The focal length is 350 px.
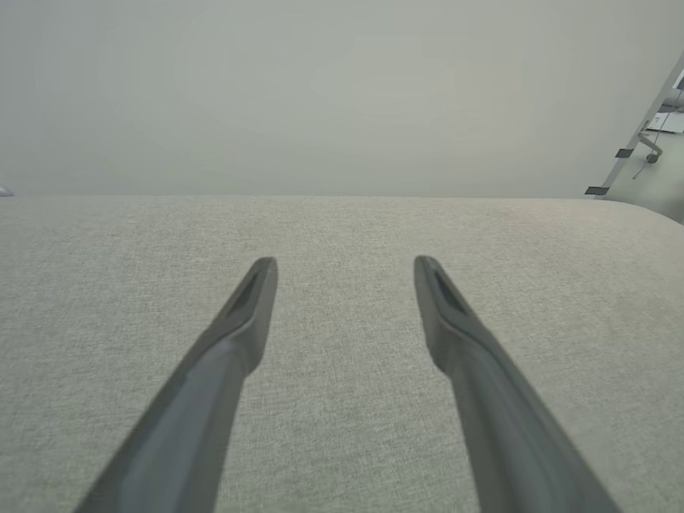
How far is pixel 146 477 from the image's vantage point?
0.051m

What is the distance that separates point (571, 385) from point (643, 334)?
108 millimetres

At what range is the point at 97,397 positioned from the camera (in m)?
0.171

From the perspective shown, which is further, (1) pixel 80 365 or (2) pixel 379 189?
(2) pixel 379 189

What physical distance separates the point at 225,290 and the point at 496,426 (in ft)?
0.690

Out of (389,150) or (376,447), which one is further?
(389,150)

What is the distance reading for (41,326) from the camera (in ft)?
0.647

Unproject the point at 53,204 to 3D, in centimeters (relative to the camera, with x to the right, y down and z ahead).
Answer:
(-27.2, -4.9, 31.0)

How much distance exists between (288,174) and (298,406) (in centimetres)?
48.9

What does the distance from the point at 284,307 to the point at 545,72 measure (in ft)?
2.100

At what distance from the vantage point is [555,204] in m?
0.503

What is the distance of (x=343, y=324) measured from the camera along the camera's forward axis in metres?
0.234

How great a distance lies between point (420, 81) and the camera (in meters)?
0.560

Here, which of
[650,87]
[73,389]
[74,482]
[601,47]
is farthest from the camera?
[650,87]

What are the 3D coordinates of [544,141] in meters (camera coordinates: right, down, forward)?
(0.402, -0.229, 0.686)

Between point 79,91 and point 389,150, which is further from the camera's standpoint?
point 389,150

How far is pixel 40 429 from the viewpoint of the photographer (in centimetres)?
15.5

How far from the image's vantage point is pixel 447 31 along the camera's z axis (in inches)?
20.45

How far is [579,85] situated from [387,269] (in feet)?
2.009

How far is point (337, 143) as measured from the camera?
1.954 ft

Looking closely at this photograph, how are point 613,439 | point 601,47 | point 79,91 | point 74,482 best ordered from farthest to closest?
1. point 601,47
2. point 79,91
3. point 613,439
4. point 74,482

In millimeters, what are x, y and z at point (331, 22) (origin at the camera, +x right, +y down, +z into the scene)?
(-14, -335, 478)

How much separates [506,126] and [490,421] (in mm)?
703
